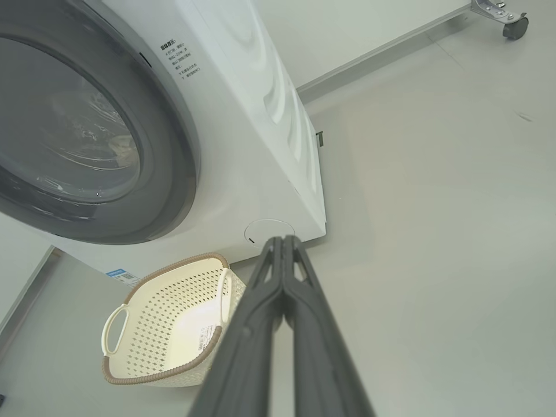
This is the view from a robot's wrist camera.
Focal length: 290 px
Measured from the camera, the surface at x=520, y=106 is 60.6 cm away.
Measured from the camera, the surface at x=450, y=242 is 50.0 cm away.
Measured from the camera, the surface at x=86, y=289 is 106.1 cm away.
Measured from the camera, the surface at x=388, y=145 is 73.0 cm away.
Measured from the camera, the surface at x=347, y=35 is 89.8 cm away.
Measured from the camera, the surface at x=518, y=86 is 64.1 cm away.
